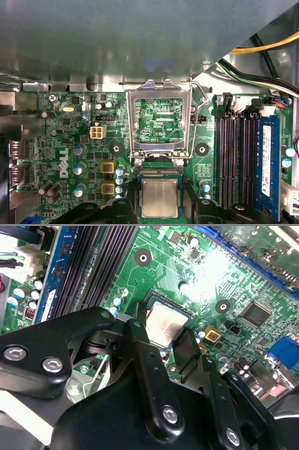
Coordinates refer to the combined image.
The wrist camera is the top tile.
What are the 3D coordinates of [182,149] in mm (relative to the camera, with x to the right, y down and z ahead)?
(29, 31, 160)

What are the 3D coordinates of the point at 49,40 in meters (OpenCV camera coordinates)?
(-0.037, -0.027, 0.067)

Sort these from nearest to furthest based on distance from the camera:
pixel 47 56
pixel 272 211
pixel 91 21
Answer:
pixel 91 21 < pixel 47 56 < pixel 272 211

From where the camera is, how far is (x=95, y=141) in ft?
0.534

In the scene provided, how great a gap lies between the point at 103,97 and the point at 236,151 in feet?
0.408

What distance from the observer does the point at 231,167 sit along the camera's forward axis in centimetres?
15.9

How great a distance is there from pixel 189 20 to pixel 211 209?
0.314ft

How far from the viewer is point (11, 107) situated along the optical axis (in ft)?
0.442

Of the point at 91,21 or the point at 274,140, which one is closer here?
the point at 91,21

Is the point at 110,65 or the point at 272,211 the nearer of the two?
the point at 110,65

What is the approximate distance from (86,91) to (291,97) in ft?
0.592

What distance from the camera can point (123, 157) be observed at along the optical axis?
0.163 m

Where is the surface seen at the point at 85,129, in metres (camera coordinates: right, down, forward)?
(-0.057, 0.013, 0.163)

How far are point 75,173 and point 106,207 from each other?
0.063 meters

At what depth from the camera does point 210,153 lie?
0.535 ft

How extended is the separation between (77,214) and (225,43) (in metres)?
0.103

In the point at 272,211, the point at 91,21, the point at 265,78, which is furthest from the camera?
the point at 265,78

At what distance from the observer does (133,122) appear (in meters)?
0.147

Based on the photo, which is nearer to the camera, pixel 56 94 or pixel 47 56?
pixel 47 56

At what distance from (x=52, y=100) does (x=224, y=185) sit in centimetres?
16.8

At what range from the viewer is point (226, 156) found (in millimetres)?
160

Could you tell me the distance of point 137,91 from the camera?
0.137 m

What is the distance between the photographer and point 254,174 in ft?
0.513
